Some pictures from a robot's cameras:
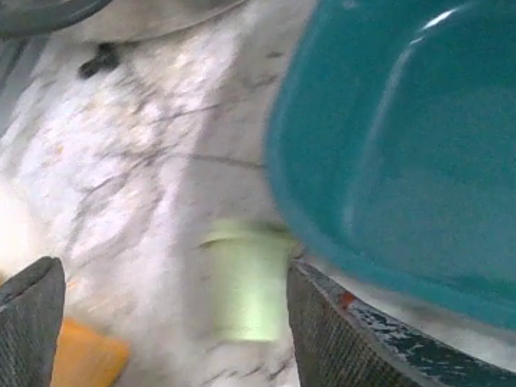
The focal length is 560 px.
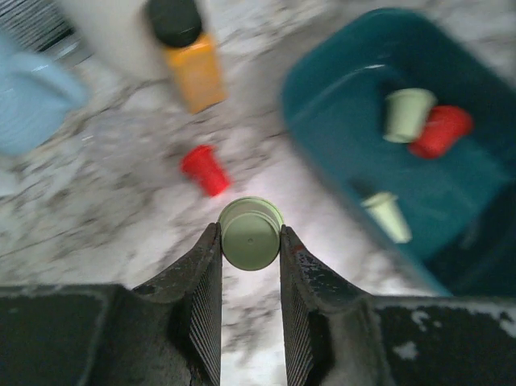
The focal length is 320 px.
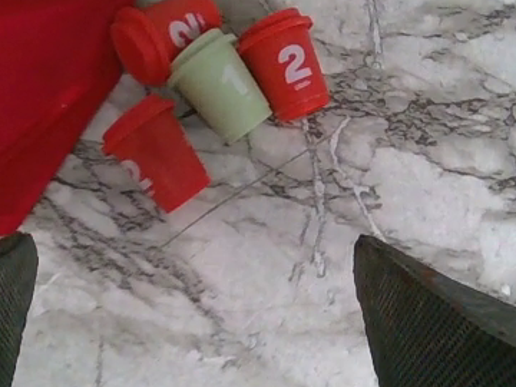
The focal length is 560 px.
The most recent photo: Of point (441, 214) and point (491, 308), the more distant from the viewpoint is point (441, 214).
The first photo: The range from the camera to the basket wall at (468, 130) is 224 mm.
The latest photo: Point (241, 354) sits 238 mm from the camera.
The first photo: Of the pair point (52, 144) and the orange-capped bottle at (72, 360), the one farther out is point (52, 144).
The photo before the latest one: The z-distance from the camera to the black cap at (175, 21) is 219 mm.
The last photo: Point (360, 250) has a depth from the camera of 151 mm.
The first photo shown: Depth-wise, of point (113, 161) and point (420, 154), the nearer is point (420, 154).
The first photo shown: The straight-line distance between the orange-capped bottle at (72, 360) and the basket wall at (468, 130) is 169 mm.
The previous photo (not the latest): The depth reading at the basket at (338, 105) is 313 mm.
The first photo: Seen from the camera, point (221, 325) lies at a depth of 223 mm.
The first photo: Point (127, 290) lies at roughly 246 mm from the camera.
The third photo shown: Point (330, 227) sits 256 mm from the camera.
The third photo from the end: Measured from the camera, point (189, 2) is 264 mm away.
